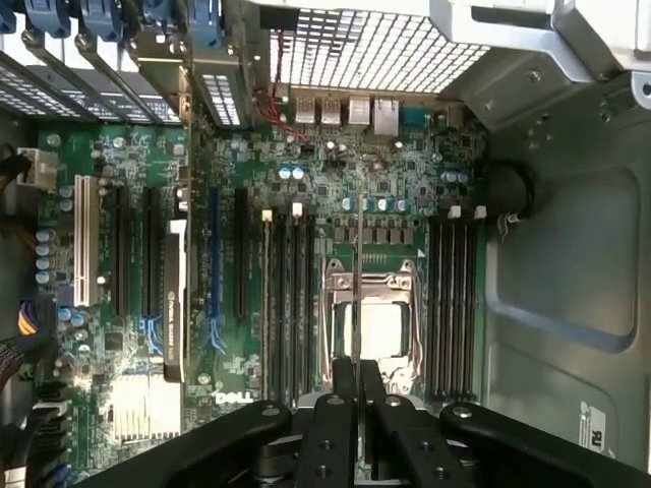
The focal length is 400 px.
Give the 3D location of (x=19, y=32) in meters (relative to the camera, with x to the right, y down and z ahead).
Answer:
(-0.125, -0.089, 0.163)

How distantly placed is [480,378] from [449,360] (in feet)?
0.098

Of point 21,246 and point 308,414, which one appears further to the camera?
point 21,246

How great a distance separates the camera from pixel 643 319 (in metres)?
0.175

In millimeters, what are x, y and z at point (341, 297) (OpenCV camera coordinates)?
(12, 35, 290)

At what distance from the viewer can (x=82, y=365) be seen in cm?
27.3

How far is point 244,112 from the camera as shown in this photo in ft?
0.805

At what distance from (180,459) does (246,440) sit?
15mm

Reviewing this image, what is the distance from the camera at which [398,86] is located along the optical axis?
0.253m

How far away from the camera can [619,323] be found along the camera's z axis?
0.188 m

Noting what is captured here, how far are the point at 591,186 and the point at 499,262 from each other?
0.334ft

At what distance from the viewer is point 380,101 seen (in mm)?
266

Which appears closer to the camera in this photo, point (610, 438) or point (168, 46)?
point (168, 46)

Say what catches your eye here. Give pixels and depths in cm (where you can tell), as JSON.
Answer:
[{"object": "ram", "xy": [358, 275]}, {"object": "heatsink", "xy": [142, 407], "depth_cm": 27.2}, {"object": "CPU socket", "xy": [381, 330], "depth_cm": 29.4}]

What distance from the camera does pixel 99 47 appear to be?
6.68 inches

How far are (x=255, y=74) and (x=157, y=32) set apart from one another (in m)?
0.070

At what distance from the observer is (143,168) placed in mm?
276

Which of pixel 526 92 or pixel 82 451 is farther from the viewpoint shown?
pixel 82 451
